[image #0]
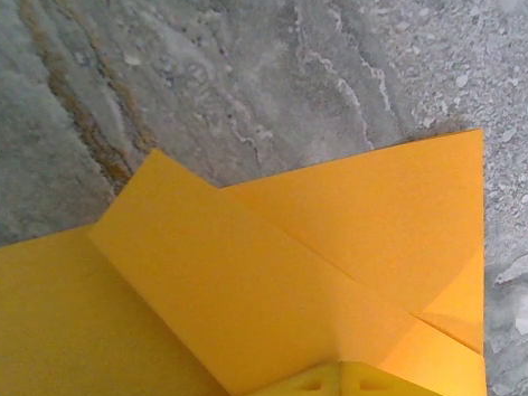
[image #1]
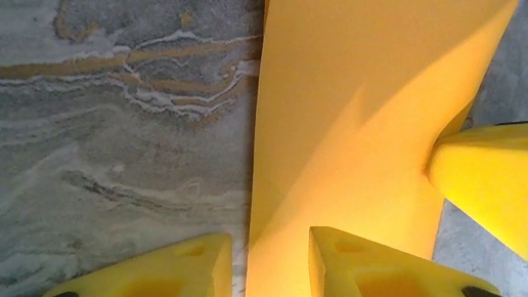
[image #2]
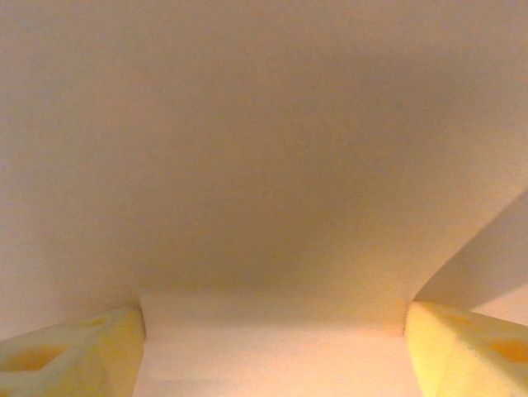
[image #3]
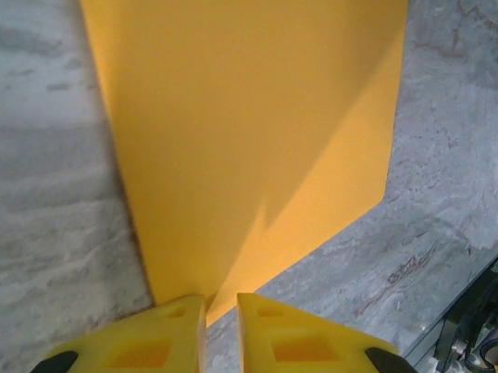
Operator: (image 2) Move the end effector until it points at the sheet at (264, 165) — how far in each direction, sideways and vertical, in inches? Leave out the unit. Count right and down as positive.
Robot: -0.1, -1.8
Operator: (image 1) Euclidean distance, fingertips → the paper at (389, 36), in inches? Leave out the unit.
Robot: 2.4
